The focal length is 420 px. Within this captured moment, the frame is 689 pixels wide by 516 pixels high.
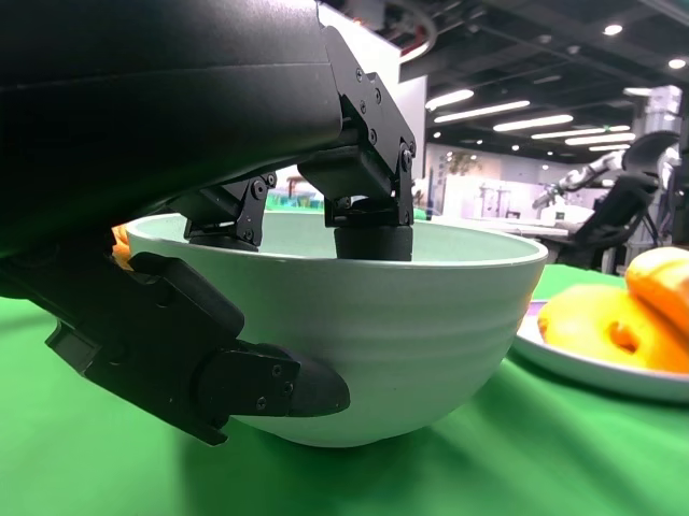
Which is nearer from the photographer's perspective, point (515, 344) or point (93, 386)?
point (93, 386)

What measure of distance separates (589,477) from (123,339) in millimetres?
213

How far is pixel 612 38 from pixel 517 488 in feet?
19.730

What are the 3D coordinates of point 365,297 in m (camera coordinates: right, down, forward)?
(0.003, 0.010, 0.105)

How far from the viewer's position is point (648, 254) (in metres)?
0.330

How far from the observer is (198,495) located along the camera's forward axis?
17.0 centimetres

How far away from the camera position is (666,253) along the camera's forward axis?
0.319 meters

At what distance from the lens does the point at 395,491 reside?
0.583 ft

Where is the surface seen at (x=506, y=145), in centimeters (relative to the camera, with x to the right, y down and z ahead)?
(229.6, -168.7, 623.4)

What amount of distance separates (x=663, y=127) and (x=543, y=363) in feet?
9.400

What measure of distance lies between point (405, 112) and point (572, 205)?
216.9cm

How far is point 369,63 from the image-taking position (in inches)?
100.40

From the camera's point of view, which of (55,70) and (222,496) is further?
(222,496)

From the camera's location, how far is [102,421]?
0.215 meters

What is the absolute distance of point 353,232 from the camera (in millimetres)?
136

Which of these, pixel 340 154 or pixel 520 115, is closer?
pixel 340 154

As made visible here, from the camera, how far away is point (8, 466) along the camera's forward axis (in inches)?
7.02

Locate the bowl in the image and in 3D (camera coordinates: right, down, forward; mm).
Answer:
[430, 321], at (21, 17, 112)
